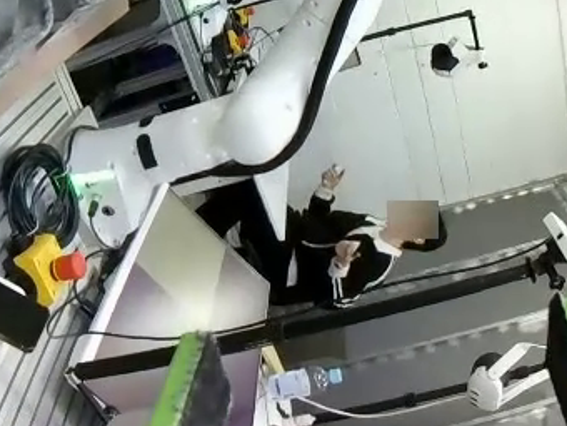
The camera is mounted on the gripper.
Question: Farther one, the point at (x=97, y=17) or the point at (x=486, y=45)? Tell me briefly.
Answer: The point at (x=486, y=45), I'd say.

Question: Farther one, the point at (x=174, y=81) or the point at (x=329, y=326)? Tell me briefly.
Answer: The point at (x=174, y=81), I'd say.

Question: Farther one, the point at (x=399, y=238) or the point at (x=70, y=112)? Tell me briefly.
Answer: The point at (x=399, y=238), I'd say.

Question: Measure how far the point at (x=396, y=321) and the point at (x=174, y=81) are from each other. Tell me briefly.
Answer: Straight line: 1.86 meters.

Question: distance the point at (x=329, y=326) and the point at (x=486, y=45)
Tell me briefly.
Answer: Around 3.31 meters.

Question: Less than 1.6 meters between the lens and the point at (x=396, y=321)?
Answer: Nope.

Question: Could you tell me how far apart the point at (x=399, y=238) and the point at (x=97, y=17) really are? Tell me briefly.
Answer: Straight line: 2.07 meters.

